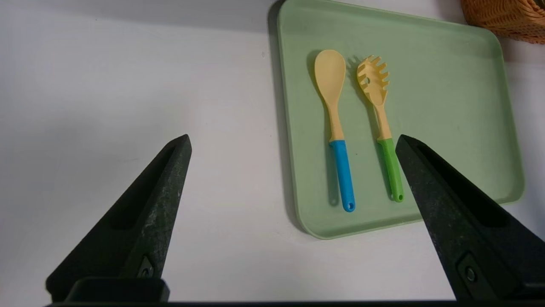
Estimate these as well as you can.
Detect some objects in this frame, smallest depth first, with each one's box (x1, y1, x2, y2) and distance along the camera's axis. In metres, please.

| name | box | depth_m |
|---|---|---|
| blue handled spoon | [315, 49, 356, 212] | 0.311 |
| green tray | [278, 0, 524, 239] | 0.386 |

